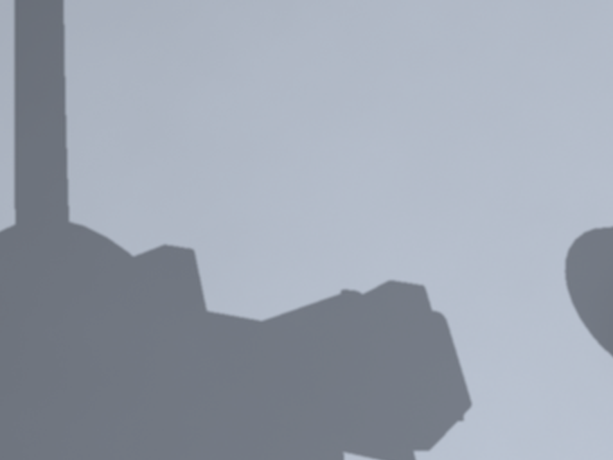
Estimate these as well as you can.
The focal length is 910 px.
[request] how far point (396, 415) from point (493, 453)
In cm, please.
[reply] approx. 2.7 centimetres
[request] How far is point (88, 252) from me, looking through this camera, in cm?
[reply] approx. 28.1 centimetres
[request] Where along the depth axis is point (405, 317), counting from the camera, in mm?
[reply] approx. 231 millimetres
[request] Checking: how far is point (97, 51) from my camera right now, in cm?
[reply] approx. 31.3 centimetres
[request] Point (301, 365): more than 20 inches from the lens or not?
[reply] no
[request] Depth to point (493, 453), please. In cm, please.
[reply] approx. 20.8 centimetres
